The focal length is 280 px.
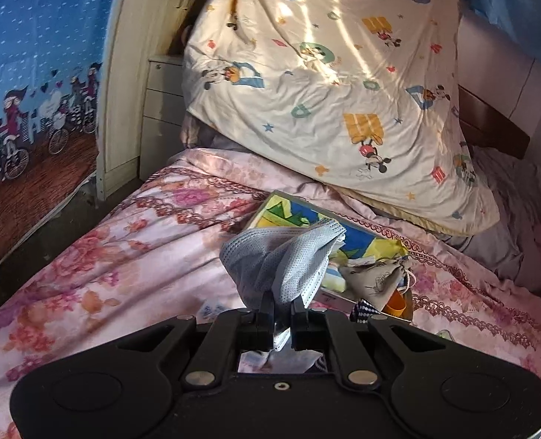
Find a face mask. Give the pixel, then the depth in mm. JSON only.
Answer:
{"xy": [286, 257], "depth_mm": 132}

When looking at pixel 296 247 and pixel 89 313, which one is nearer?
pixel 296 247

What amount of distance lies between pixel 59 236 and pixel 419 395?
1109 millimetres

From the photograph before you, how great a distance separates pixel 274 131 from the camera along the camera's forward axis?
0.695m

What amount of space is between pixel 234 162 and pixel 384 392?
27.31 inches

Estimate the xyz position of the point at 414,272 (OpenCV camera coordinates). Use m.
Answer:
(0.356, 0.130, 0.613)

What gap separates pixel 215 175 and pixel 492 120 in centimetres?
144.1

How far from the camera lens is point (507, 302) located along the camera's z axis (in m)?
0.591

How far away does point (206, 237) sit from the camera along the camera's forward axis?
1.691 feet

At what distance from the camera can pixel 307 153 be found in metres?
0.707

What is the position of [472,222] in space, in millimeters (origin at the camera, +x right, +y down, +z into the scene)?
(588, 2, 656)

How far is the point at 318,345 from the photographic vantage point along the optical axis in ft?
0.310

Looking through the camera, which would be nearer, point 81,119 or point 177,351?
point 177,351

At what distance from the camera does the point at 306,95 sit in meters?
0.723

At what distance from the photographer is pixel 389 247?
0.643 meters

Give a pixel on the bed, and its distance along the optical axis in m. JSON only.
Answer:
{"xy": [130, 243], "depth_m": 0.450}

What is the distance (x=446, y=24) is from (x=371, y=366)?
50.01 inches

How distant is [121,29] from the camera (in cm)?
74.6

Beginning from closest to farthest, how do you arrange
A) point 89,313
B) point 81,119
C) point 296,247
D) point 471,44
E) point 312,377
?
1. point 312,377
2. point 296,247
3. point 89,313
4. point 81,119
5. point 471,44

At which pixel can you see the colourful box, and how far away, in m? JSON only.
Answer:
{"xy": [357, 235], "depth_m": 0.661}
